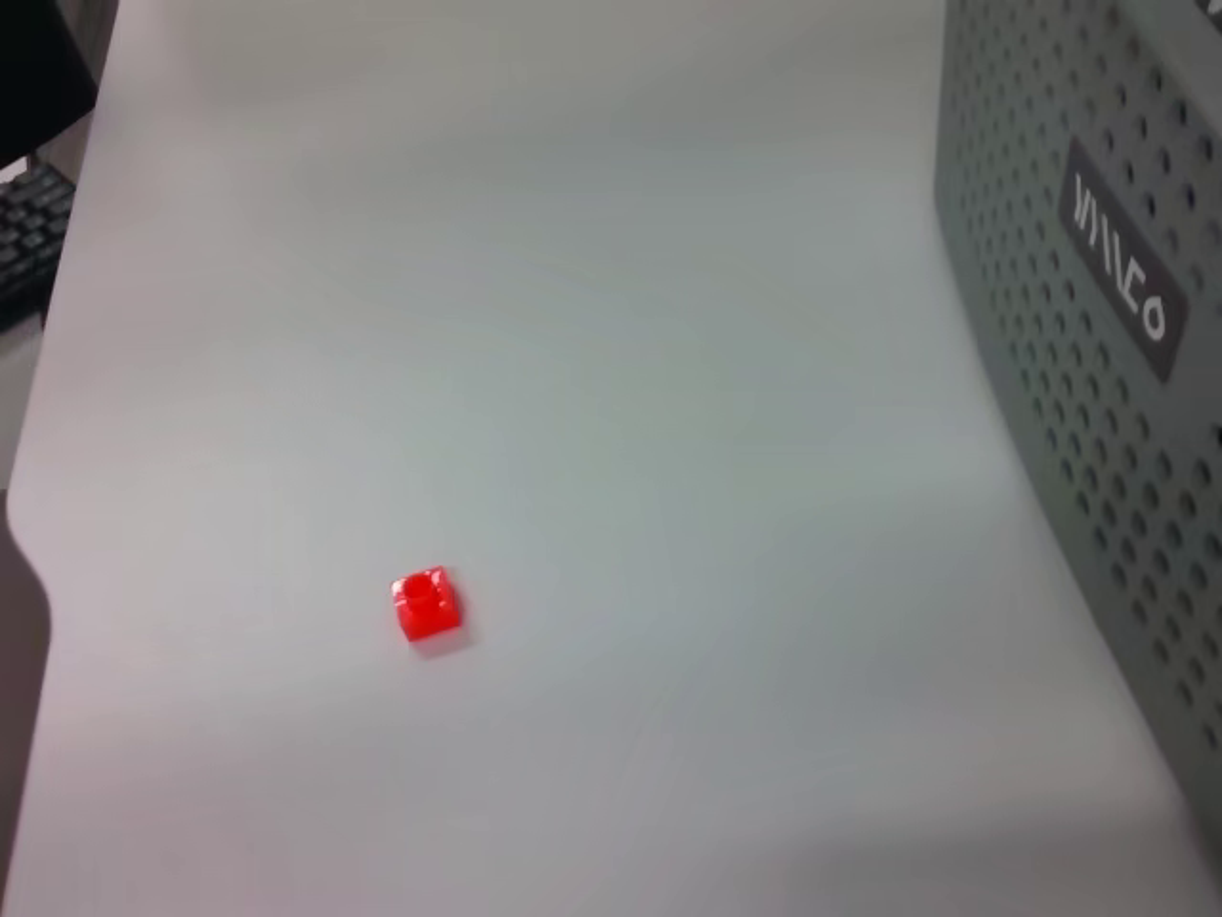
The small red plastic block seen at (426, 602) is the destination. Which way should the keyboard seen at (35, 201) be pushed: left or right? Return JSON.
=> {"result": "right"}
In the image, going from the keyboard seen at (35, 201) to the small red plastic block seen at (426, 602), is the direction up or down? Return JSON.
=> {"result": "down"}
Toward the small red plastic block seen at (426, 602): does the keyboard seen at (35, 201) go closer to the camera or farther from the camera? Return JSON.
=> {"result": "closer"}
